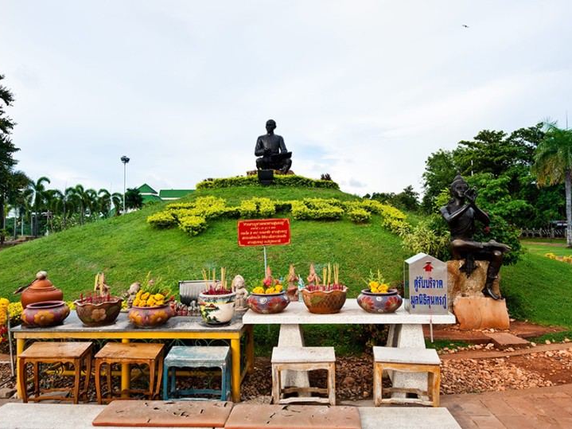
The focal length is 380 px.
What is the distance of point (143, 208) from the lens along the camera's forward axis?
13783 millimetres

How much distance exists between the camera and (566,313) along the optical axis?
6.90 meters

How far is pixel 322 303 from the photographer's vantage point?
3.90m

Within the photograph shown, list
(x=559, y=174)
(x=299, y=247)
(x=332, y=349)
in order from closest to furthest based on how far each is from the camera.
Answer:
(x=332, y=349)
(x=299, y=247)
(x=559, y=174)

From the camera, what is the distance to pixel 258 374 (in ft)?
15.0

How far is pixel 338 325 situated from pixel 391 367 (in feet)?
8.28

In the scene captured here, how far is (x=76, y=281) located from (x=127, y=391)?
5.43 metres

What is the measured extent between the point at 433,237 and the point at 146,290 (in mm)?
5183

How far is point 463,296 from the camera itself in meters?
6.46

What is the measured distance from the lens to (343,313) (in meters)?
3.91

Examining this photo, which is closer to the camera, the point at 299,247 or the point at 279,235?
the point at 279,235

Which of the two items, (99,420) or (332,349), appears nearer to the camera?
(99,420)

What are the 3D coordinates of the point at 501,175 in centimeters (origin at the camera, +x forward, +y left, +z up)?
(2901, -1657, 299)

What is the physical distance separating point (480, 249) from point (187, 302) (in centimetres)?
484

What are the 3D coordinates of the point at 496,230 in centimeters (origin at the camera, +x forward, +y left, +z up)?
(688, -383, -29)

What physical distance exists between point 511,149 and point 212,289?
3190 centimetres

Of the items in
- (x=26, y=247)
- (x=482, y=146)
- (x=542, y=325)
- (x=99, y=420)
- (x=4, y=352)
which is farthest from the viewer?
(x=482, y=146)

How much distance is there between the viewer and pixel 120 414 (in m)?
2.97

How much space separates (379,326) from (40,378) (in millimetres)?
4326

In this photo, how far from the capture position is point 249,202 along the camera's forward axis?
11.8 meters

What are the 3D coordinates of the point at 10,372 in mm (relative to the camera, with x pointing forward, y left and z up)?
(4730, 3457, -1979)

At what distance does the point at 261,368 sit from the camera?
4.80 meters

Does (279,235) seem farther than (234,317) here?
Yes
